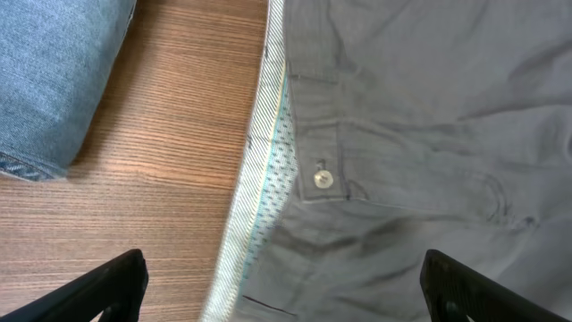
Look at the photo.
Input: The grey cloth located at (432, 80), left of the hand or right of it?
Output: right
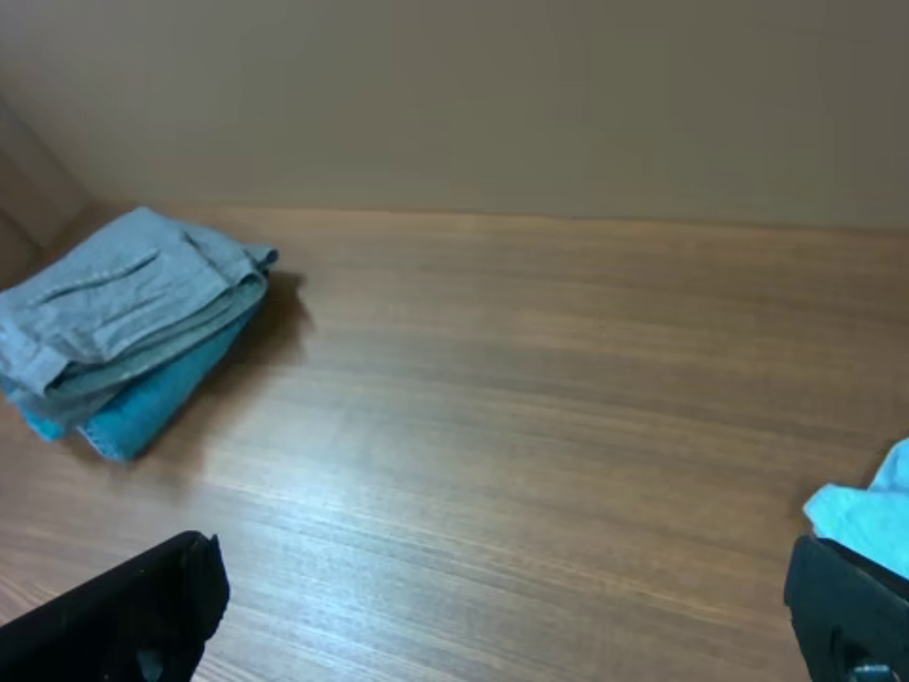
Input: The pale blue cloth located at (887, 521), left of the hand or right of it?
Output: right
